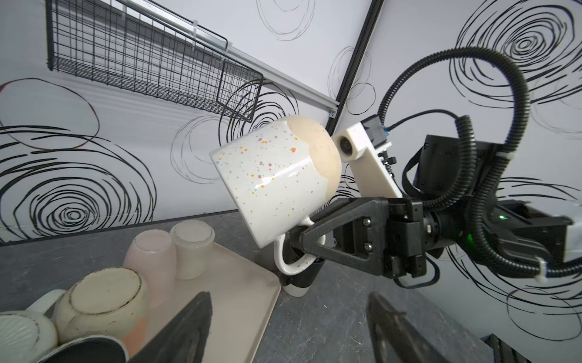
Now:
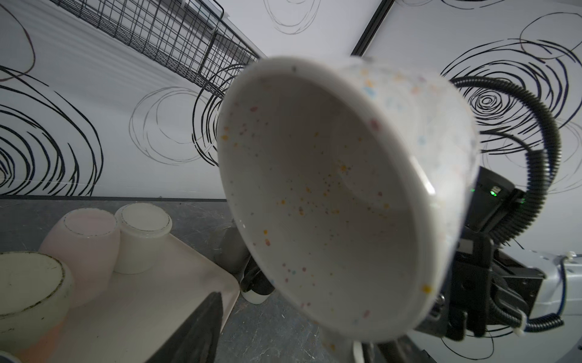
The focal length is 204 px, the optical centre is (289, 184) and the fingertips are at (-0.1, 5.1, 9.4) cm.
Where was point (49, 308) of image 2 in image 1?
[135, 305]
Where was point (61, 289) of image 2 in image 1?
[140, 292]
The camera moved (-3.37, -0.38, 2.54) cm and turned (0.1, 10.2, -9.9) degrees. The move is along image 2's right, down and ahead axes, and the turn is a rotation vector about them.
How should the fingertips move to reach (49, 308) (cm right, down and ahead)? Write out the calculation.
Same point in image 1: (135, 305)
Lens distortion: small, but non-square pixels can throw off triangulation
Estimated depth ≈ 18.7 cm
Right of the camera ≈ -22.1 cm
Down from the camera ≈ 10.6 cm
Offset = (right, down, depth) − fingertips = (-22.1, 10.6, 18.7) − (-0.1, 5.1, 9.4) = (-22.0, 5.5, 9.3) cm
Is that point where the fingertips would close? no
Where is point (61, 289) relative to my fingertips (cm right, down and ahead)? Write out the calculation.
Same point in image 1: (140, 292)
Lens distortion: small, but non-square pixels can throw off triangulation
Estimated depth ≈ 19.8 cm
Right of the camera ≈ -22.2 cm
Down from the camera ≈ 9.5 cm
Offset = (right, down, depth) − fingertips = (-22.2, 9.5, 19.8) − (-0.1, 5.1, 9.4) = (-22.1, 4.4, 10.4) cm
Is that point where the fingertips would close? no
